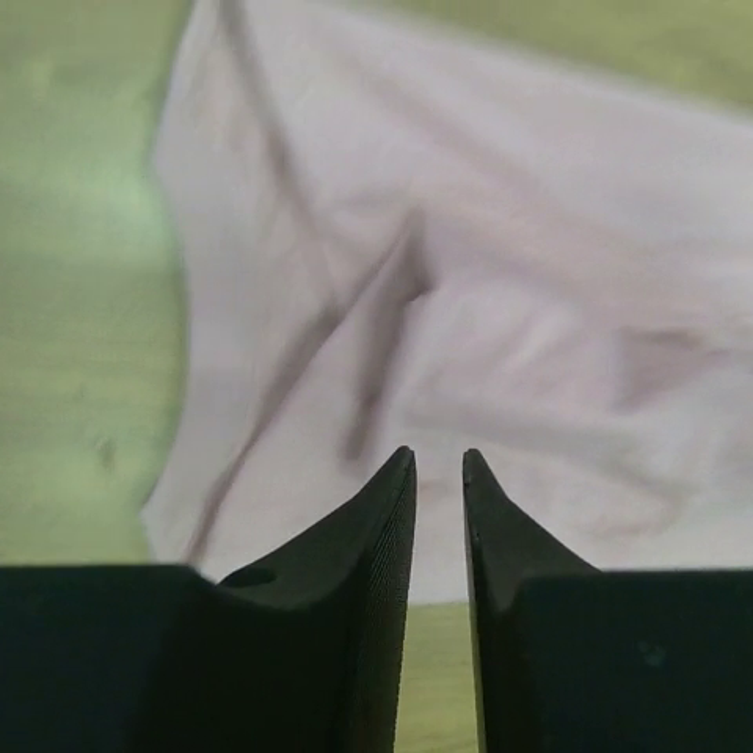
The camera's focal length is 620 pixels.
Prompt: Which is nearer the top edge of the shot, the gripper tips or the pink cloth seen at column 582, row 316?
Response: the pink cloth seen at column 582, row 316

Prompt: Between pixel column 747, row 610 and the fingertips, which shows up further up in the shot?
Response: the fingertips

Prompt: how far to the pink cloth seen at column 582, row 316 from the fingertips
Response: ~6.1 inches

